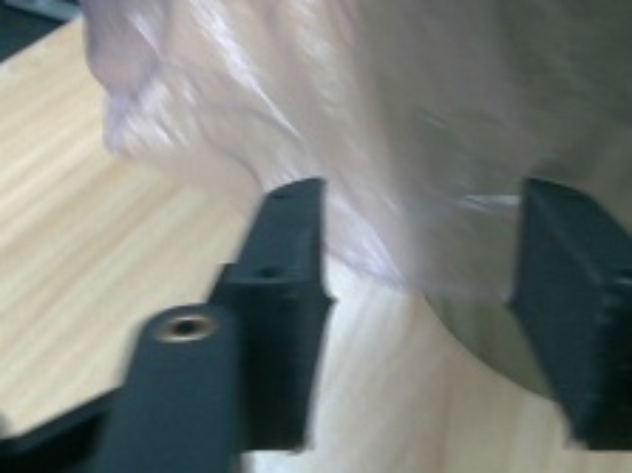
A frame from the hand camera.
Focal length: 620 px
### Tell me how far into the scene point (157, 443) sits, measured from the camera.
Roughly 2.3 inches.

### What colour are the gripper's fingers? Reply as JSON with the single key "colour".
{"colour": "black"}

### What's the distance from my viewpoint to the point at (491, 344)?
Looks like 7.8 inches.

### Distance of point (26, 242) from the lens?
Point (26, 242) sits about 10.9 inches away.

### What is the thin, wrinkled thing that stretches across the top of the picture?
It is a translucent plastic sheet or bag.

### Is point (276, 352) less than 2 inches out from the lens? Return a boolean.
False

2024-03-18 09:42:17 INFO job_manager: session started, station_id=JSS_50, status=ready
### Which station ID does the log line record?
The log line records the station ID JSS_50.

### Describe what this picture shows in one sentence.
Two dark gripper fingers reach towards a translucent, crinkled piece of plastic over a light wood-grain surface, with a round-edged object partly visible beneath it.

